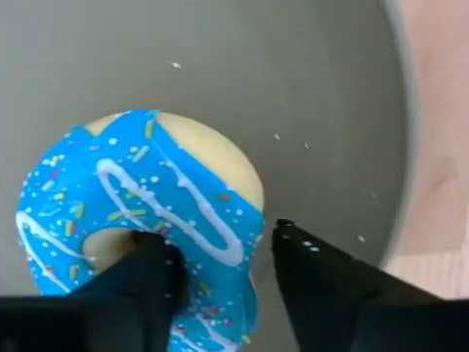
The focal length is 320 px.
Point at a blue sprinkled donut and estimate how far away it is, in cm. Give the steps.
Position in the image: (142, 211)
Edges: (15, 220), (259, 237)
Apparent size = sqrt((259 - 15)^2 + (237 - 220)^2) = 245 px
True size ≈ 6.8 cm
Distance = focal length * true size / apparent size = 320 * 6.8 / 245 = 8.9 cm
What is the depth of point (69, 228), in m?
0.084
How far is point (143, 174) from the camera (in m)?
0.079
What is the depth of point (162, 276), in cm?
7.3
